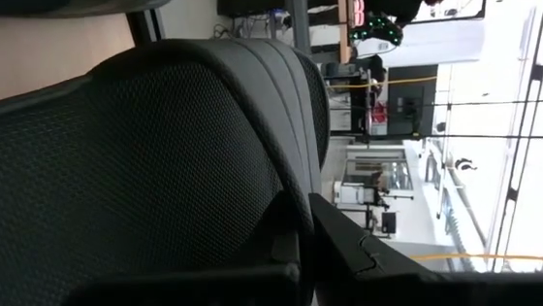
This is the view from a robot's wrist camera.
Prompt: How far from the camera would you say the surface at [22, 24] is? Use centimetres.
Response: 16.0 centimetres.

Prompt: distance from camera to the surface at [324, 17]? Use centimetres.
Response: The camera is 244.6 centimetres from the surface at [324, 17].

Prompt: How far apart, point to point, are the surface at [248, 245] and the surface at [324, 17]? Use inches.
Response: Roughly 104.0 inches.

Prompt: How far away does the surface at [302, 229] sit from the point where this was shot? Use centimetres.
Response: Looks like 8.1 centimetres.

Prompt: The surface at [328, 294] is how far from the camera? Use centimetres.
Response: I'd say 7.7 centimetres.

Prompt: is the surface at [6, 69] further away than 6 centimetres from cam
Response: yep

